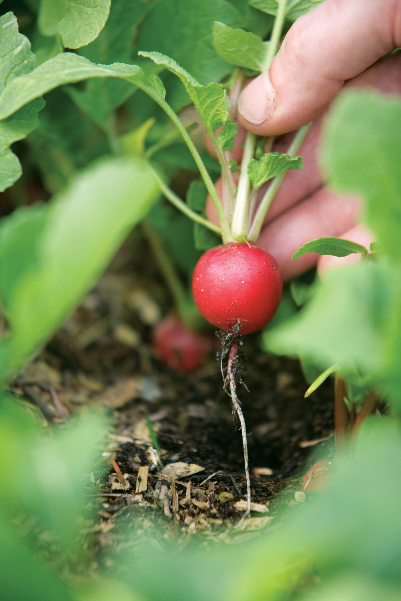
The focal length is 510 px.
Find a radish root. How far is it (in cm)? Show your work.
Pixel: (230, 383)
Edge pixels: (228, 330), (248, 514)
Apparent span = √((248 − 228)² + (514 − 330)²) = 185 px
True span ≈ 5.8 cm
Depth = focal length × true span / apparent span = 510 × 5.8 / 185 = 16.0 cm
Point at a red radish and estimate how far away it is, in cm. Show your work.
Pixel: (237, 286)
Edge pixels: (199, 259), (274, 313)
Apparent span = √((274 − 199)² + (313 − 259)²) = 92 px
True span ≈ 2.7 cm
Depth = focal length × true span / apparent span = 510 × 2.7 / 92 = 15.0 cm
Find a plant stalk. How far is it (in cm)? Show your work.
Pixel: (202, 173)
Edge pixels: (157, 95), (230, 241)
Apparent span = √((230 − 157)² + (241 − 95)²) = 163 px
True span ≈ 4.9 cm
Depth = focal length × true span / apparent span = 510 × 4.9 / 163 = 15.3 cm
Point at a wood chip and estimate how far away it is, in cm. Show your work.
Pixel: (120, 393)
Edge pixels: (92, 402), (140, 383)
Apparent span = √((140 − 92)² + (402 − 383)²) = 52 px
True span ≈ 2.0 cm
Depth = focal length × true span / apparent span = 510 × 2.0 / 52 = 19.6 cm
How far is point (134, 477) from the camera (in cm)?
13.8
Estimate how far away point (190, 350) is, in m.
0.228
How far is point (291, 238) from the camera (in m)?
0.182
